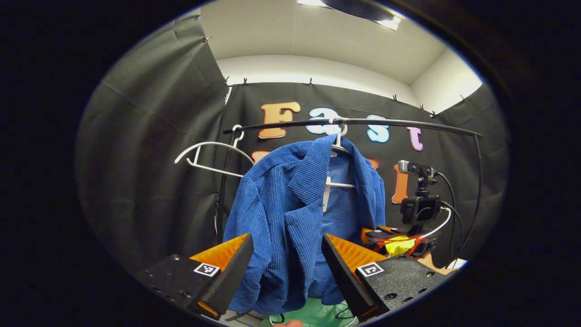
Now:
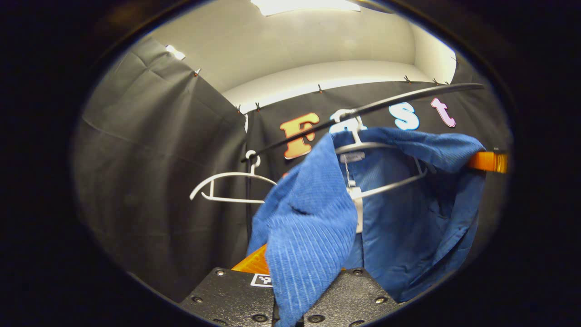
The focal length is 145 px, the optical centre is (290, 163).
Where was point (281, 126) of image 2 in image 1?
[262, 106]
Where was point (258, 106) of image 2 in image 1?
[245, 82]
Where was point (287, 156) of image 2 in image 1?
[261, 135]
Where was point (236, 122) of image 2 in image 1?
[219, 92]
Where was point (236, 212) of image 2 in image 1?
[200, 181]
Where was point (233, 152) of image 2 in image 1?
[209, 121]
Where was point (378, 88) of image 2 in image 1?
[365, 98]
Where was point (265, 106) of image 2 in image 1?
[252, 83]
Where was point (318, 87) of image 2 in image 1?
[309, 80]
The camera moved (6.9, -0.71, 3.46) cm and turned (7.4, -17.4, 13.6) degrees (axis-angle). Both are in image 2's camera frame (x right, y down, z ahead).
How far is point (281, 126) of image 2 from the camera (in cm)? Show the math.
Same point in image 1: (262, 106)
Lens distortion: too large to triangulate
Depth: about 92.6 cm
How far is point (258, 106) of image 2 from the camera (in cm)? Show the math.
Same point in image 1: (245, 82)
Lens distortion: too large to triangulate
Depth: about 107.6 cm
